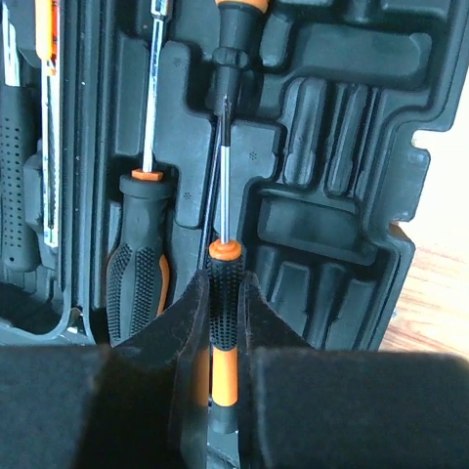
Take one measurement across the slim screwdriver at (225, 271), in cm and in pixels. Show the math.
Physical size ≈ 13.8 cm
Edge pixels: (225, 96), (225, 432)
Size in the image = 432 - 96 = 336 px
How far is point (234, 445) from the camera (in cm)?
23.3
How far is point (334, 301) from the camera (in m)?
0.167
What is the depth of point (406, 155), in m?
0.133
